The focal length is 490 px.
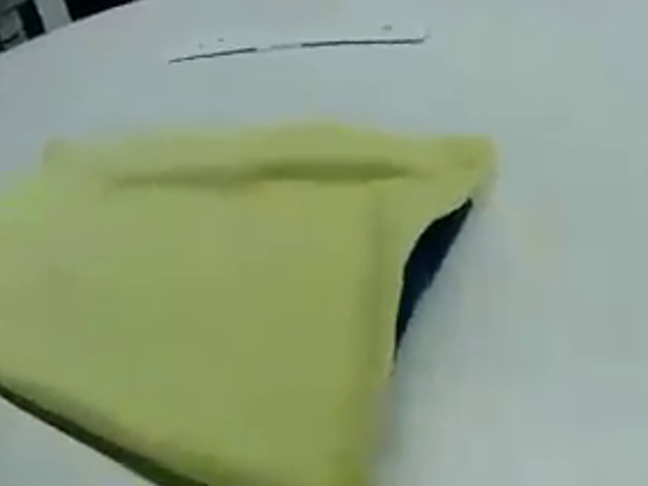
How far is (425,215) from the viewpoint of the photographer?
211 millimetres

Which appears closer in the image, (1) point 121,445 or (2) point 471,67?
(1) point 121,445

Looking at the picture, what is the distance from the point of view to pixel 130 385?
0.588 feet

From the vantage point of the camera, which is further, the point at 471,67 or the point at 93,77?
the point at 93,77

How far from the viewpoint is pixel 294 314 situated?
0.190 meters

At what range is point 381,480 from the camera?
135 mm

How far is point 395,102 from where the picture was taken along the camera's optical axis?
1.079 ft

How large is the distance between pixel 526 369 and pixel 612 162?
15.3cm

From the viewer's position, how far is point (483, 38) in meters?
0.417

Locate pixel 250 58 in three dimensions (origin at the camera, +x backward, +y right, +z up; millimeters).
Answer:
(-475, -77, 191)

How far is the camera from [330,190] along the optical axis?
0.813 feet

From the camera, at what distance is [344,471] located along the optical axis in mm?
131

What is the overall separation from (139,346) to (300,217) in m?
0.096

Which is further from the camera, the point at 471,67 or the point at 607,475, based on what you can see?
the point at 471,67

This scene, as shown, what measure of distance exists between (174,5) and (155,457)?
0.985 metres

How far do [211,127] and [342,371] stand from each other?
247 millimetres

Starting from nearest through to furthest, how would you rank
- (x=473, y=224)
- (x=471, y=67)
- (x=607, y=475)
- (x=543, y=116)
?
(x=607, y=475) → (x=473, y=224) → (x=543, y=116) → (x=471, y=67)

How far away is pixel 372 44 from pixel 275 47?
110 millimetres

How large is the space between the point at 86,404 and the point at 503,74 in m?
0.351

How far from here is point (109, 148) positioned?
359 millimetres

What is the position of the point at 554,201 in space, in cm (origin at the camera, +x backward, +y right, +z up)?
(-22.1, 11.3, 2.2)

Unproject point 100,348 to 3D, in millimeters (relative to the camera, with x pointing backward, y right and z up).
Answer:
(-199, -101, -46)

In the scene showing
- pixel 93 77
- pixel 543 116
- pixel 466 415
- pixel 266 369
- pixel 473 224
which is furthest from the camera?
pixel 93 77
